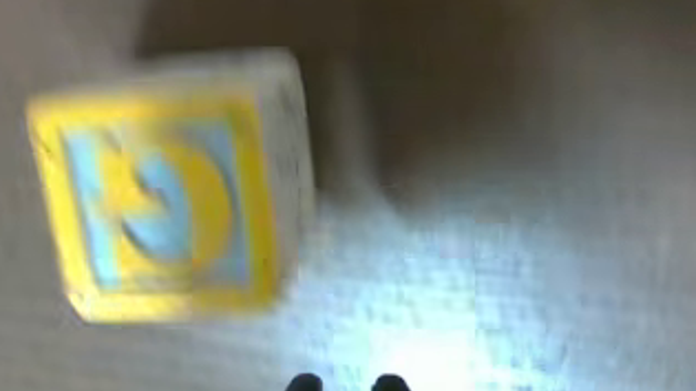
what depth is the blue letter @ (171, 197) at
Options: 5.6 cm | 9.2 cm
9.2 cm
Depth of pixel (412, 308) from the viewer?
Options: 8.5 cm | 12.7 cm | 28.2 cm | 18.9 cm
12.7 cm
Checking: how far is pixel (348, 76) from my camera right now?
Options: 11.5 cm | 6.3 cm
11.5 cm
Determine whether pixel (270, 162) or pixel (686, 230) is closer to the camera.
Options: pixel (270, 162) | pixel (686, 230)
pixel (270, 162)
